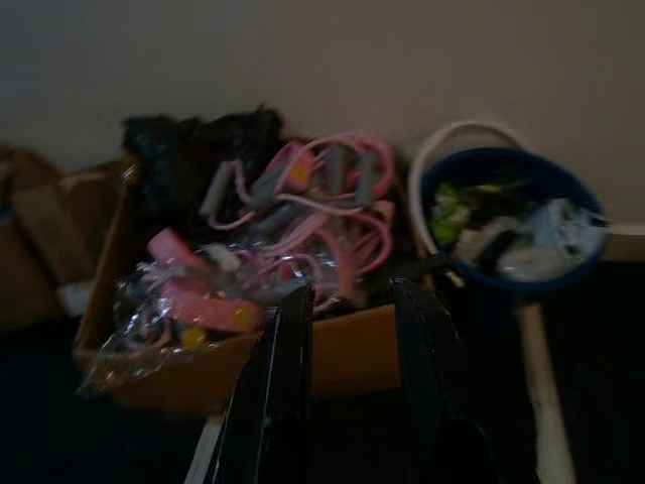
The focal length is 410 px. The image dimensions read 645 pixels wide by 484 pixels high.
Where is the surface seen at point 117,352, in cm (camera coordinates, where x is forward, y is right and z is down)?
(56.5, -28.5, 16.1)

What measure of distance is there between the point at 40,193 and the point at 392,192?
2.263 ft

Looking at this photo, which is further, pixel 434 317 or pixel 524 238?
pixel 524 238

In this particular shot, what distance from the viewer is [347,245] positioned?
2.038ft

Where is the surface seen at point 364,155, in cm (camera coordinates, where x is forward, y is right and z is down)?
(66.3, 6.7, -13.1)

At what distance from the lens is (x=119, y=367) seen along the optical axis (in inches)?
21.17

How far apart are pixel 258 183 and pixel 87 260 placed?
0.48 meters

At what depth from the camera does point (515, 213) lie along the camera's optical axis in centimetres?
71.0

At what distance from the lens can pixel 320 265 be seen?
23.29 inches

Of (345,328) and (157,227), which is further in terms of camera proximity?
(157,227)

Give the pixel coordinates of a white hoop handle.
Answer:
[460, 142]

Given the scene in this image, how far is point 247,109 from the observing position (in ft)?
2.62

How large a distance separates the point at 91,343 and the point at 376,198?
1.566 feet

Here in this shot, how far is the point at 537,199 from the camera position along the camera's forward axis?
72.4 centimetres

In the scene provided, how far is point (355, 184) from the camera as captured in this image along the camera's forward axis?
2.186 ft

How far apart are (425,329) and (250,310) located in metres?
0.50

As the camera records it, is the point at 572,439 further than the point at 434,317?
Yes

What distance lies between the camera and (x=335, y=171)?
666 mm
